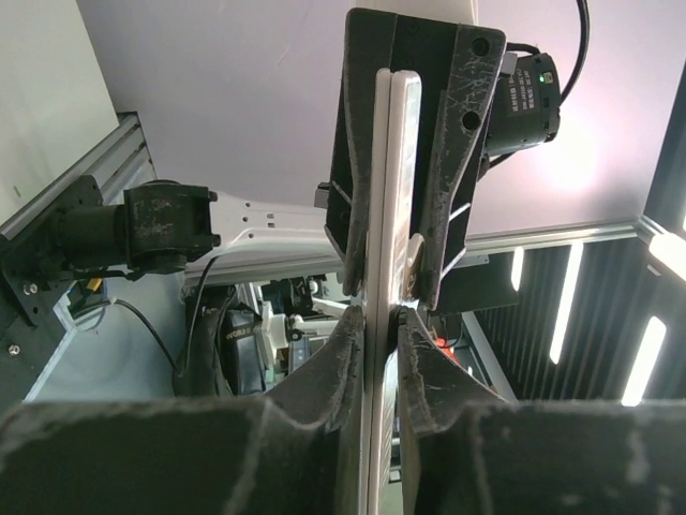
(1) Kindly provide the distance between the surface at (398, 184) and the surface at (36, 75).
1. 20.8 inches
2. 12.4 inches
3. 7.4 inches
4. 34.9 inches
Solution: 1
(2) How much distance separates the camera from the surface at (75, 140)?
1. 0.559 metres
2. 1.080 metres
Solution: 1
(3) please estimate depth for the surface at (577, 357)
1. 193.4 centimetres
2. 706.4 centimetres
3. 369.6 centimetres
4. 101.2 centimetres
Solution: 3
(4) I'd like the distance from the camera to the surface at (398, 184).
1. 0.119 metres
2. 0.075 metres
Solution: 1
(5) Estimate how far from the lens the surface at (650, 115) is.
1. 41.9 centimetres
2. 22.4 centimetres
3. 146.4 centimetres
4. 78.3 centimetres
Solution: 4
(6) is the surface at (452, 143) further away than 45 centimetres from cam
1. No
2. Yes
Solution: 1
